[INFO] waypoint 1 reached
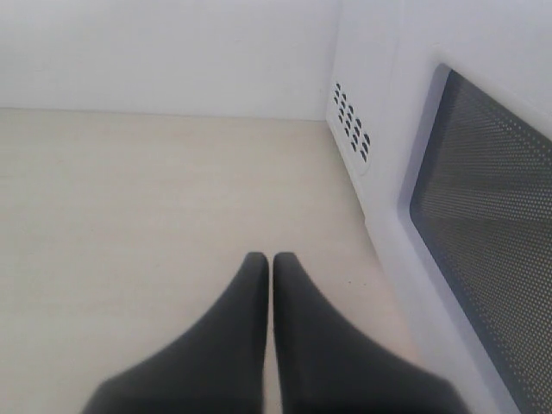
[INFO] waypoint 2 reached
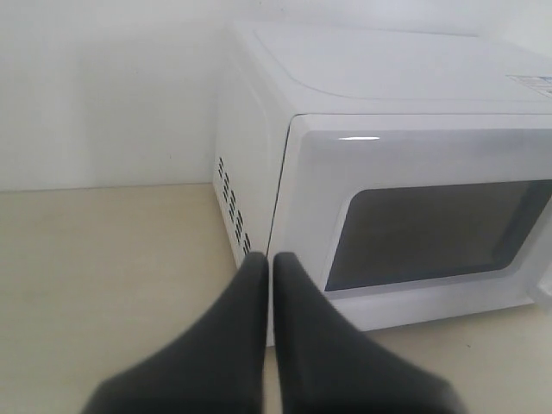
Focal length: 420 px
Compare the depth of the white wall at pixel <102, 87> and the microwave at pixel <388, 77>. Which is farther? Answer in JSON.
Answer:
{"answer": "white wall"}
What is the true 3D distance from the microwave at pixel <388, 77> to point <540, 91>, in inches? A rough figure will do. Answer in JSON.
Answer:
{"answer_in": 7}
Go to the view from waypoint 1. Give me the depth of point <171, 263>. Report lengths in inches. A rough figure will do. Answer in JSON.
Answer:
{"answer_in": 16}
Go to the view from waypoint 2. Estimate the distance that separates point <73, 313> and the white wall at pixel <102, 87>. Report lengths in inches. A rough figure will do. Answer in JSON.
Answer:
{"answer_in": 11}
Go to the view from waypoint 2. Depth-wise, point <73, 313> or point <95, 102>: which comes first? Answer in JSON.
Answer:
{"answer": "point <73, 313>"}
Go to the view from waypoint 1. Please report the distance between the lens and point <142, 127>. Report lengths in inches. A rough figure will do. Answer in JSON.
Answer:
{"answer_in": 25}
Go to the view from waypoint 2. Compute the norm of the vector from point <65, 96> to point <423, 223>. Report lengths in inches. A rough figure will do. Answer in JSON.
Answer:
{"answer_in": 18}
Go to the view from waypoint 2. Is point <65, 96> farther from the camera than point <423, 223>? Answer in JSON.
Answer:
{"answer": true}
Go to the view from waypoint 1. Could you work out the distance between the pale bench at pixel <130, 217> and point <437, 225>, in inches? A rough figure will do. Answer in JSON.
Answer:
{"answer_in": 12}
